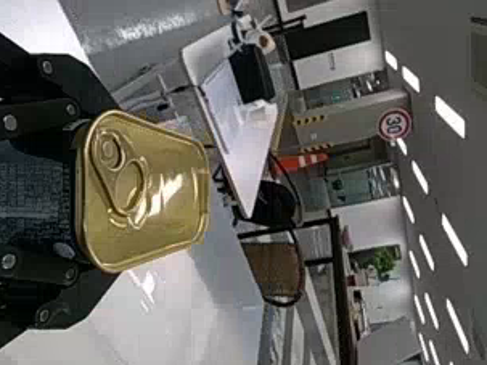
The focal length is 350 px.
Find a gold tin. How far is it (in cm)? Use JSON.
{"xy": [140, 213], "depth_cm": 14.0}
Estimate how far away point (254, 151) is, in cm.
146.1
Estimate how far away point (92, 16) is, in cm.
195.5
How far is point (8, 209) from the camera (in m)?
0.115
